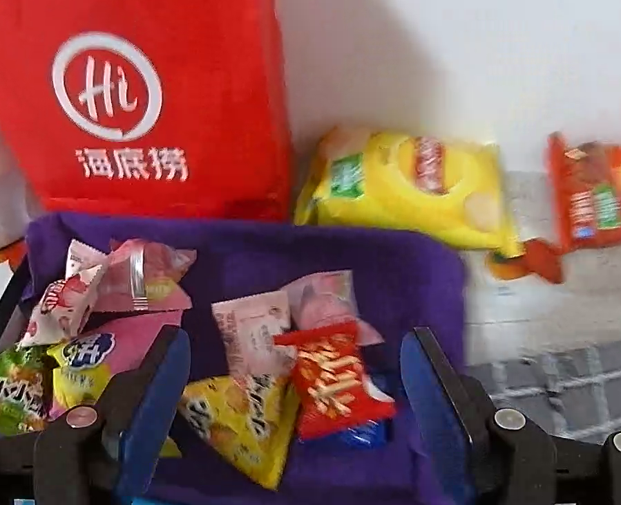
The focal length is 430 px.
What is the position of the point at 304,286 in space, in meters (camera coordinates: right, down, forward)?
(-0.004, 0.025, 0.307)

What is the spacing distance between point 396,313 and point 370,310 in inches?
0.73

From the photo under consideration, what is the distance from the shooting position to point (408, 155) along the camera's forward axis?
0.353 meters

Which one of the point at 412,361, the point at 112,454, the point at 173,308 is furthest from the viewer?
the point at 173,308

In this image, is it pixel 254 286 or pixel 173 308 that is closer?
pixel 173 308

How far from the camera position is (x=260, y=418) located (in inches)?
9.09

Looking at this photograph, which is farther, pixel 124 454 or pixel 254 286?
pixel 254 286

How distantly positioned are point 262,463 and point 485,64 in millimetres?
356

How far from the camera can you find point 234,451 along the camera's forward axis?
8.61 inches

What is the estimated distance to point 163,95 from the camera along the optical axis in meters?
0.244

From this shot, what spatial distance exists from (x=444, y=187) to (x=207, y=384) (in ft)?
0.793

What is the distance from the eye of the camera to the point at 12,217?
33.7 centimetres

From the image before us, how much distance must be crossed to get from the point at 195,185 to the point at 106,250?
10.8 cm

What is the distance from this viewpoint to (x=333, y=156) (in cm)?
35.1

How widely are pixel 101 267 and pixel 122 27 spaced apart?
0.500 feet

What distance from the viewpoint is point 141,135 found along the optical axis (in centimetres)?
27.0

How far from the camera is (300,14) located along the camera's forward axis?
303 mm

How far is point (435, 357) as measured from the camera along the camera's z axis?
0.096 metres

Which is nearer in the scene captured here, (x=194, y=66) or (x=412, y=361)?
(x=412, y=361)

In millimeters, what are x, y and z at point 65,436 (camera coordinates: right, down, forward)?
(-46, 36, 66)

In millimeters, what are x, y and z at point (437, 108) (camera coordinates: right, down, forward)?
(119, -132, 368)

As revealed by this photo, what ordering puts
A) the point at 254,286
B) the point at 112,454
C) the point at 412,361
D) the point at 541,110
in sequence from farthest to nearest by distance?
the point at 541,110 → the point at 254,286 → the point at 412,361 → the point at 112,454

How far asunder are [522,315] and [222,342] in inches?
9.03
